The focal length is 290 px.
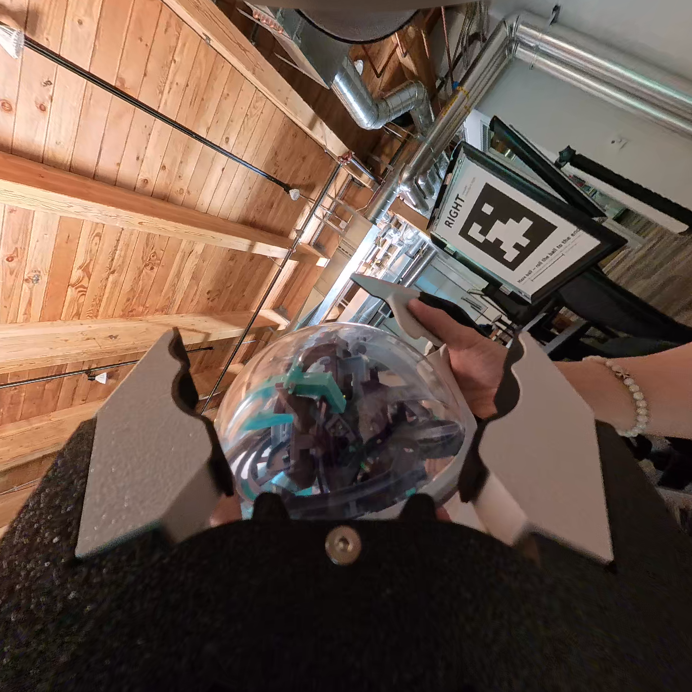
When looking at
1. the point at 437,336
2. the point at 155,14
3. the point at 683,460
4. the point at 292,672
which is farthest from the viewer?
the point at 155,14

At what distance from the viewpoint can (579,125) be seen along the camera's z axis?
2855mm

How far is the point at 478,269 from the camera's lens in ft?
2.364

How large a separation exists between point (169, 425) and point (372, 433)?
0.290ft

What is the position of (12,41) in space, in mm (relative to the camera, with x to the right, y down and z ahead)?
(-1489, -1360, 1297)

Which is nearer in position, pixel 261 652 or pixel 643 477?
pixel 261 652

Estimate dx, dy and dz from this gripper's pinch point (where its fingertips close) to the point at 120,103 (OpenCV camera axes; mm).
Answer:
(-1427, -1520, 1688)

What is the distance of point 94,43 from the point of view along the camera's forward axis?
160.0cm

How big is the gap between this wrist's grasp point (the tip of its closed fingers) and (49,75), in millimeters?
2567

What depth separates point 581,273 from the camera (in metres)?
0.544

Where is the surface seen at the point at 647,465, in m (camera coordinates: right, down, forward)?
(1.132, 0.449, 1.090)

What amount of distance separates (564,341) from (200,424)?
0.944m

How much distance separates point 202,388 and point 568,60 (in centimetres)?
558.2

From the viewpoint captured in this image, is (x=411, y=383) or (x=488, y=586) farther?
(x=411, y=383)

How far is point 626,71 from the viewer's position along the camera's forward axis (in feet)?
7.799

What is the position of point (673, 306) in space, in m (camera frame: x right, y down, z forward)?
(2.166, -0.259, 1.921)

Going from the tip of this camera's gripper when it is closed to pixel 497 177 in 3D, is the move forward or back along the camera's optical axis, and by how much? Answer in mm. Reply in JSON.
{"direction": "forward", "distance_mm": 364}

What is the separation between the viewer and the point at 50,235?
2031mm

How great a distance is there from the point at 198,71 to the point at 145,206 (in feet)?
3.271

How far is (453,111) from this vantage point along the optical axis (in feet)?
9.700

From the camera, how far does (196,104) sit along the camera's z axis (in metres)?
2.142

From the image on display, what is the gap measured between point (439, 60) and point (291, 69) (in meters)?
2.010

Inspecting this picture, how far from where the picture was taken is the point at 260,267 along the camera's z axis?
12.986 ft

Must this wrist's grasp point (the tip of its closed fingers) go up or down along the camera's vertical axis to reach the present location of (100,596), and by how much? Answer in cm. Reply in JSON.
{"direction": "down", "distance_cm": 5.5}

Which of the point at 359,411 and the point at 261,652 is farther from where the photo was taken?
the point at 359,411

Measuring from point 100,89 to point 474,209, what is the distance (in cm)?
241.6

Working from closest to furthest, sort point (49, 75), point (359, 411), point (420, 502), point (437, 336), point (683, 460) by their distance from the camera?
1. point (420, 502)
2. point (359, 411)
3. point (437, 336)
4. point (683, 460)
5. point (49, 75)
